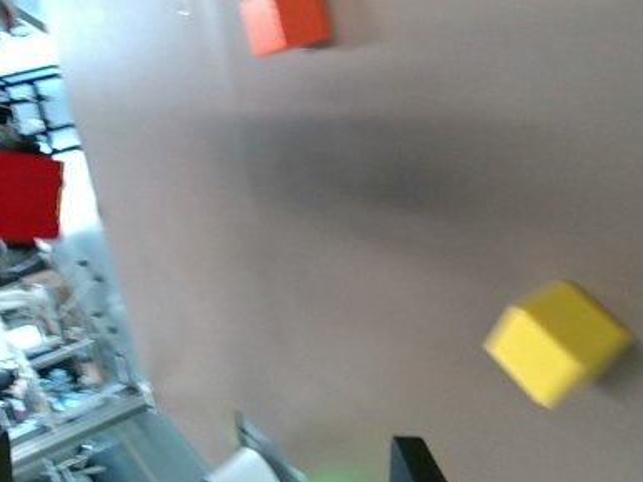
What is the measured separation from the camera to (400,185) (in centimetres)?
53.4

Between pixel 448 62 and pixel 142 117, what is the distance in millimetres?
647

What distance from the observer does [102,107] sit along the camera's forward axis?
3.716 ft

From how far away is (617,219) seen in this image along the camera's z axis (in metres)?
0.389

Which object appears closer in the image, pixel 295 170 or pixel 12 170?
pixel 12 170

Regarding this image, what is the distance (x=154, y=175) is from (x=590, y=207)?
0.757 meters

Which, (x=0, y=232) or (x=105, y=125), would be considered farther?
(x=105, y=125)

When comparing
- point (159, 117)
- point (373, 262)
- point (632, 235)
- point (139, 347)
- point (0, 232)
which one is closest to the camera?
point (0, 232)

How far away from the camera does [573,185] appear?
1.326ft

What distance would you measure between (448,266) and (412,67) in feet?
0.509

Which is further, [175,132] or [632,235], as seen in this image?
[175,132]

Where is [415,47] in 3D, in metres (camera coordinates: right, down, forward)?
(0.067, -0.140, 0.469)

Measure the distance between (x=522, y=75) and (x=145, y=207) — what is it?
82.6cm

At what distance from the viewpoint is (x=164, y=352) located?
130.5 centimetres

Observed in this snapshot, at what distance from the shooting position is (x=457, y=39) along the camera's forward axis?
1.432 feet

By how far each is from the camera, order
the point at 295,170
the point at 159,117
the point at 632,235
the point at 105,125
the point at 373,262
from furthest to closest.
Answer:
1. the point at 105,125
2. the point at 159,117
3. the point at 295,170
4. the point at 373,262
5. the point at 632,235

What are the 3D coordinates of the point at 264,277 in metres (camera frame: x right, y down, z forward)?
(-0.073, 0.045, 0.805)

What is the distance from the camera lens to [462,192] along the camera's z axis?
1.576ft

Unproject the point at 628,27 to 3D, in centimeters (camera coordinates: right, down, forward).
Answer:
(15.7, -11.0, 34.5)

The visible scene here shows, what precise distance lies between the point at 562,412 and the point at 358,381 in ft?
0.846

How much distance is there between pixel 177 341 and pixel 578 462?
850 millimetres

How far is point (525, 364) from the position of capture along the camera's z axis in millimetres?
413

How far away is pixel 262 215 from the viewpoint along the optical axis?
75.5 cm
